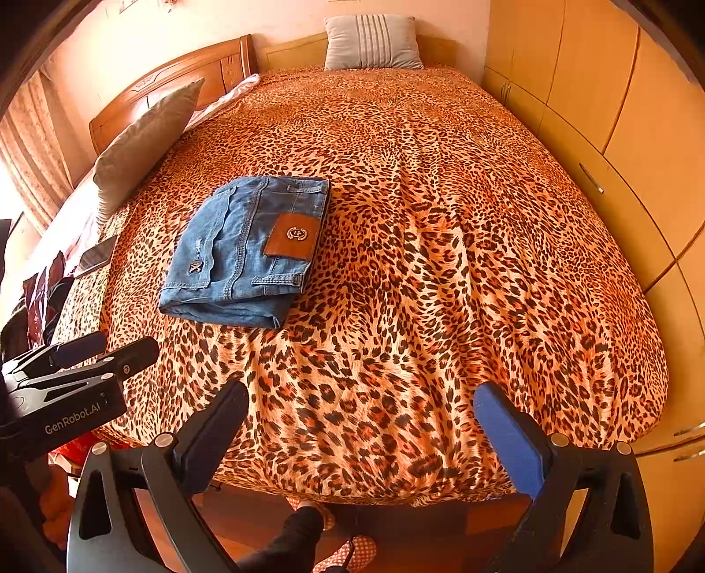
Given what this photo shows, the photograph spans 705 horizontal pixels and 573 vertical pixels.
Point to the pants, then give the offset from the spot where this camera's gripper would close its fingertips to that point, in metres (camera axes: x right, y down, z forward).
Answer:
(247, 251), offset (-0.129, -0.094, 0.165)

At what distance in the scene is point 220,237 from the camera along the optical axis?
305 millimetres

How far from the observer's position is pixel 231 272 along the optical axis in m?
0.290

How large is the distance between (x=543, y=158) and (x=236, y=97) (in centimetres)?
113.6

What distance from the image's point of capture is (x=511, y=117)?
2.012ft

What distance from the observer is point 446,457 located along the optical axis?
0.695 ft

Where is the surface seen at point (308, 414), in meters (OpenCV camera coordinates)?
(-0.047, 0.109, 0.242)

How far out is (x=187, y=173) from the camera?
1.603 ft

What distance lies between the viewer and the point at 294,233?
0.308 m

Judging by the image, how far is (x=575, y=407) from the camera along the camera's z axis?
0.705 feet

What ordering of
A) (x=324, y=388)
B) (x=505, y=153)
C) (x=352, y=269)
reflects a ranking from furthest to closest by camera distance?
1. (x=505, y=153)
2. (x=352, y=269)
3. (x=324, y=388)

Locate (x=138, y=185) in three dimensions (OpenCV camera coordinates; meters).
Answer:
(-0.593, -0.314, 0.500)

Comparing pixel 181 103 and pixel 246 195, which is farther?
pixel 181 103

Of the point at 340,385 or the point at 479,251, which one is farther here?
the point at 479,251

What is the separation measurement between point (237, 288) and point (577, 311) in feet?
1.407

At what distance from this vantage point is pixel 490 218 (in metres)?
0.364

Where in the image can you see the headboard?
(176, 83)

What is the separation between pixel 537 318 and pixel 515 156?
430mm

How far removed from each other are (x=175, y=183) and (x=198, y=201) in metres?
0.146
